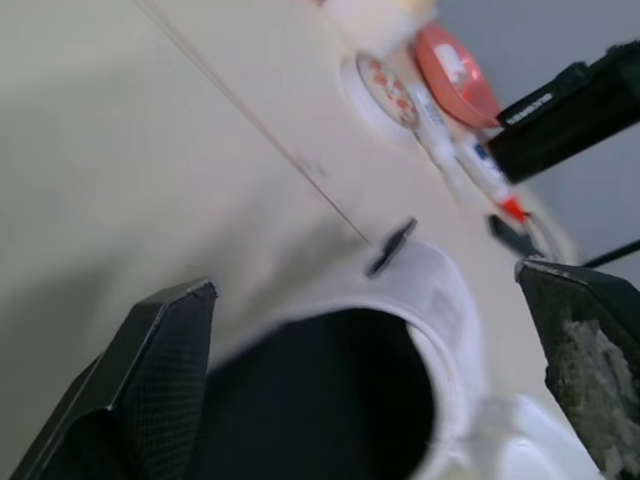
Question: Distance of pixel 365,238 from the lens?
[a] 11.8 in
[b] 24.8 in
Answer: [a] 11.8 in

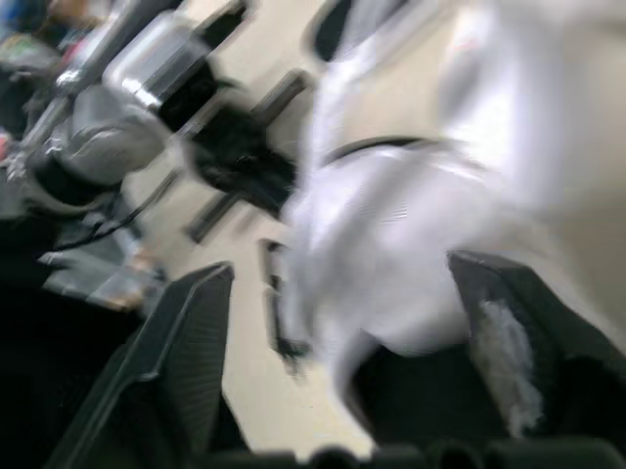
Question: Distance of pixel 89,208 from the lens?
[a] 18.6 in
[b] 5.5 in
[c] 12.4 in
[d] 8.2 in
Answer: [c] 12.4 in

